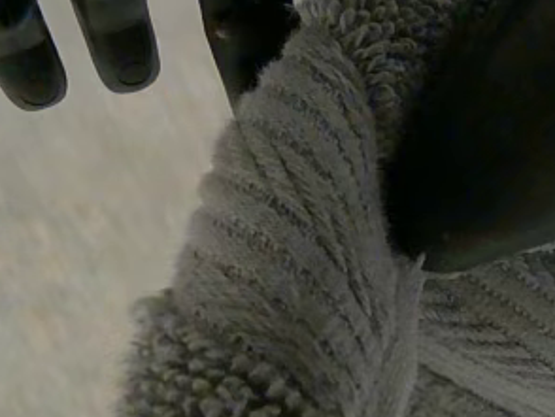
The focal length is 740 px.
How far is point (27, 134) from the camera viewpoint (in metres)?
0.69

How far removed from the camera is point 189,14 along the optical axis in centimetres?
71.1

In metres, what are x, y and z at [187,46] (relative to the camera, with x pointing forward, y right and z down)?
(0.712, -0.080, -0.147)

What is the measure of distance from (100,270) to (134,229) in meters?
0.05

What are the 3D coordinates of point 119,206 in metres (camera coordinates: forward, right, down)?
(0.706, -0.144, 0.000)

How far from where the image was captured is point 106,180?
2.308 ft

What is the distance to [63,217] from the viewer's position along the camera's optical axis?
2.288ft

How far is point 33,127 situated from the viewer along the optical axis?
69.0 cm

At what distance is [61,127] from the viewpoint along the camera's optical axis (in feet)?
2.28

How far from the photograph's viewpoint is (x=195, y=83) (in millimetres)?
715

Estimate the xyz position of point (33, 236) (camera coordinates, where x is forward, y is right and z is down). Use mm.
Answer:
(693, -219, 27)

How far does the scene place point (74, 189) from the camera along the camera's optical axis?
0.70 m

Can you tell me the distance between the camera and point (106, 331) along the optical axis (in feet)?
2.32

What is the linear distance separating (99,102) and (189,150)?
3.51 inches
